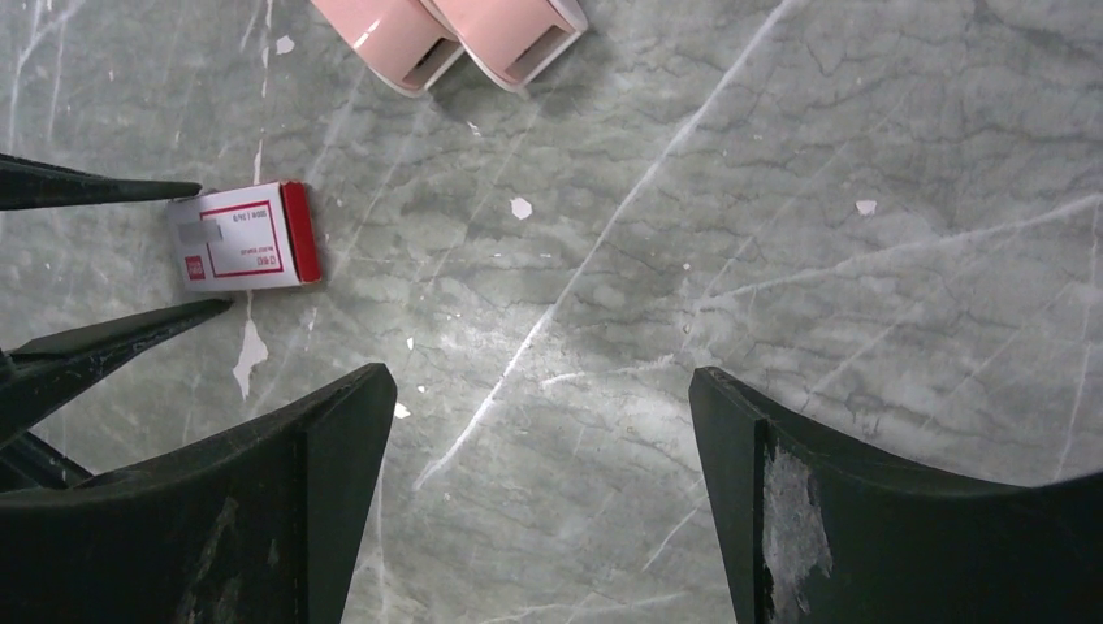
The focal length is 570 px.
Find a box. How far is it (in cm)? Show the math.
Position in the image: (242, 233)
Edges: (235, 190), (251, 289)
Size in the image = √((251 − 235)² + (289 − 190)²) = 100 px
True size ≈ 3.9 cm
Depth = focal length × true size / size in the image = 570 × 3.9 / 100 = 22.2 cm
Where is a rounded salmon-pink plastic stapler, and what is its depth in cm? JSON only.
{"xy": [392, 31], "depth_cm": 15.2}
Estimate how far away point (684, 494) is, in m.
0.18
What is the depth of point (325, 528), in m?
0.11
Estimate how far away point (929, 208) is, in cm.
13.7
